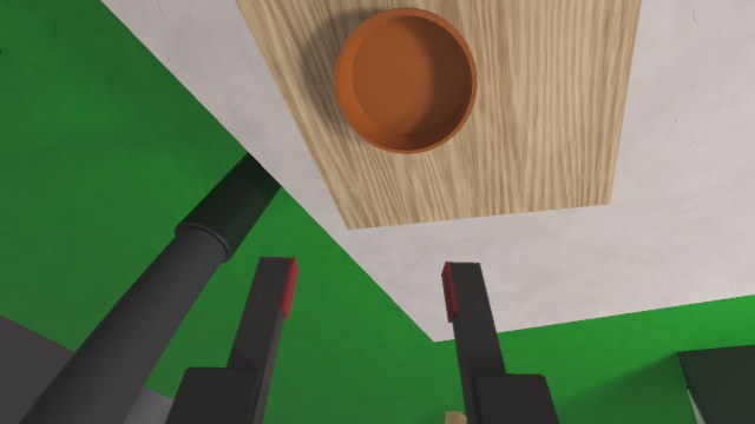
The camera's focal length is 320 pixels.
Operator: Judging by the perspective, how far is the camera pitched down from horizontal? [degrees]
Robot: 48
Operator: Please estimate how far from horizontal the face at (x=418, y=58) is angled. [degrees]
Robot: 0
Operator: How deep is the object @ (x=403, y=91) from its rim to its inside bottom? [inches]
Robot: 1
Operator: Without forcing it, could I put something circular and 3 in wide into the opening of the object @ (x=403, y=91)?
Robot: Yes.
